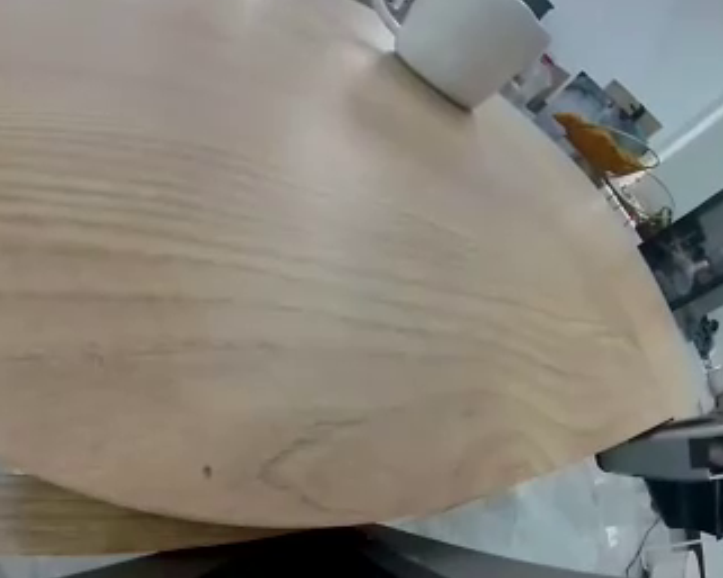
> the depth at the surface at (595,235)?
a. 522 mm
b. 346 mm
b
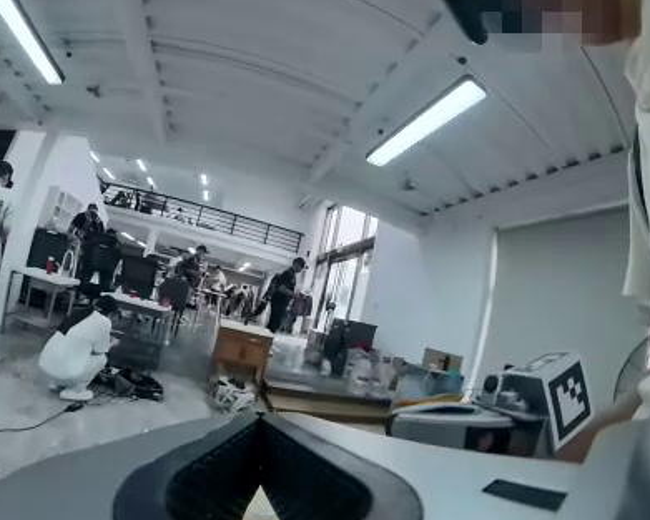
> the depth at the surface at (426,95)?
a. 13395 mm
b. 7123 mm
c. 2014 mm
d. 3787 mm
c
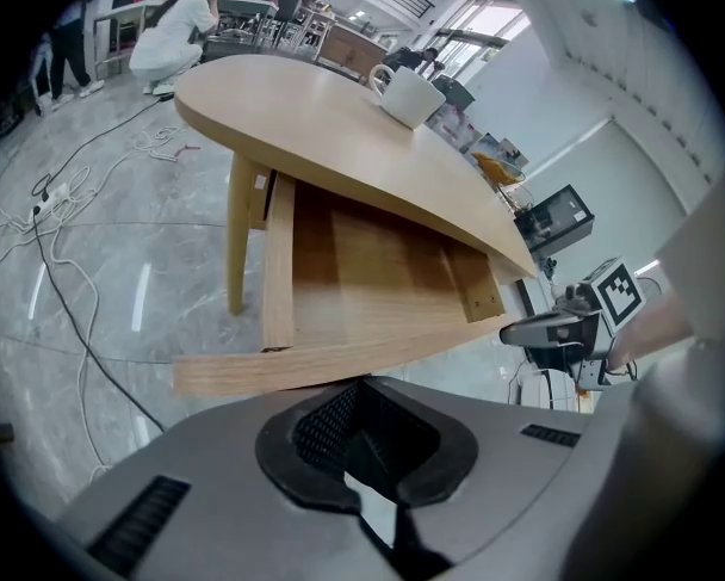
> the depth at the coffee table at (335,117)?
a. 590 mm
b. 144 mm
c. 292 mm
b
